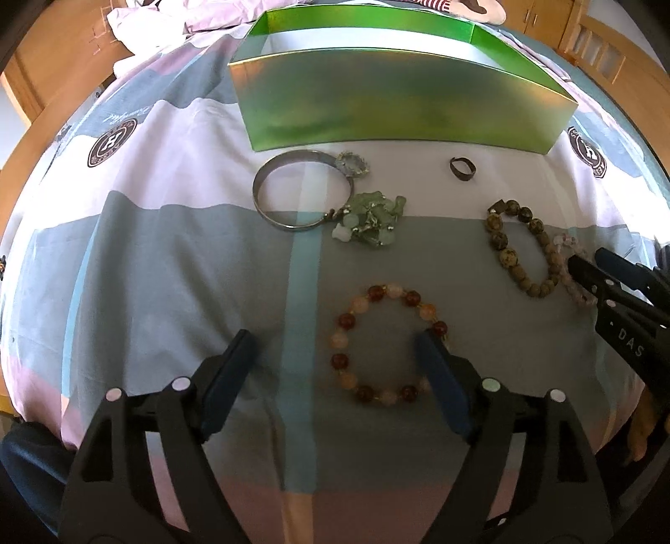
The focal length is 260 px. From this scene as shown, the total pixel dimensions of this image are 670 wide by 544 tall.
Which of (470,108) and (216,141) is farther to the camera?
(216,141)

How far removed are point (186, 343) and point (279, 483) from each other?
0.273 ft

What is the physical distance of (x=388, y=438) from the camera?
9.6cm

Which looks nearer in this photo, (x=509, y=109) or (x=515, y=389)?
(x=515, y=389)

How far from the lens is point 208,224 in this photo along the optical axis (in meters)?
0.14

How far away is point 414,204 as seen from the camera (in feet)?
0.48

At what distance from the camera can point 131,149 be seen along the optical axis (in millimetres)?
157

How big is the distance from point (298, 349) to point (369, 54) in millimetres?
158

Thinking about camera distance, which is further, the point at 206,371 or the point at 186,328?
the point at 186,328

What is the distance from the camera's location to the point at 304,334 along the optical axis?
0.12 m

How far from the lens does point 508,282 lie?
0.414 ft

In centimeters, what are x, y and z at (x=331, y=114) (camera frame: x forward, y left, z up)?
(14.3, 0.2, 9.7)

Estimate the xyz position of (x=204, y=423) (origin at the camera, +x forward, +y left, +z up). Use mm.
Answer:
(56, 37, -45)

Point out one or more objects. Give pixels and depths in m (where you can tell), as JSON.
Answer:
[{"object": "open green box", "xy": [376, 100], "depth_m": 0.135}, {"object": "crystal ring", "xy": [352, 162]}, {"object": "dark ring", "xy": [460, 168]}, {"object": "brown bead bracelet", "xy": [508, 255]}, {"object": "metal bangle", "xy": [293, 193]}, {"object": "pale pink bead bracelet", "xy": [580, 289]}]

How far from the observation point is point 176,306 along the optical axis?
120 millimetres

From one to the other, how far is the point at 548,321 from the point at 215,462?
19.9cm

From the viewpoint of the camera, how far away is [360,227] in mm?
134

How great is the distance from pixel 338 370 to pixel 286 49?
0.34 meters
